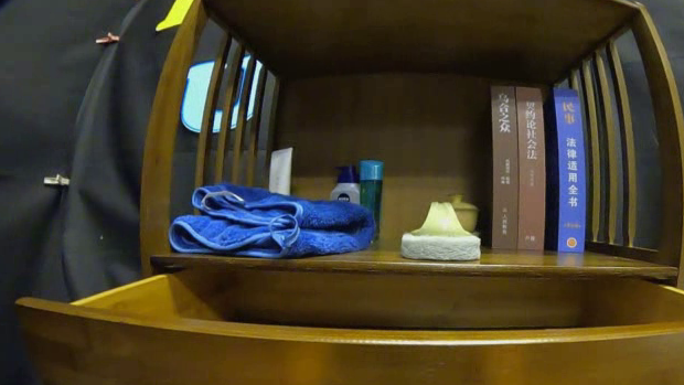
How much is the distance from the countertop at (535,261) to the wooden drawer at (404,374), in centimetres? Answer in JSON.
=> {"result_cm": 22.4}
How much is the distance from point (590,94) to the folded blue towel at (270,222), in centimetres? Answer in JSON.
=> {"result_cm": 51.2}
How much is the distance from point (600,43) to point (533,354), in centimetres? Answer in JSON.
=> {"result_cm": 54.4}
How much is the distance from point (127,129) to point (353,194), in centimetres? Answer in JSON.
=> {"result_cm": 100.3}
